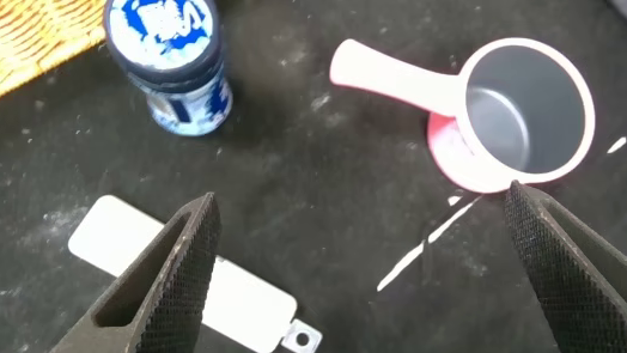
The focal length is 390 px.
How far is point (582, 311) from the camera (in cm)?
8.5
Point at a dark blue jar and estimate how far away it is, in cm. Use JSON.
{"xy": [164, 36], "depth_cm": 16.3}
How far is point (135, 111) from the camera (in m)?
0.233
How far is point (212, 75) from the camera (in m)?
0.180
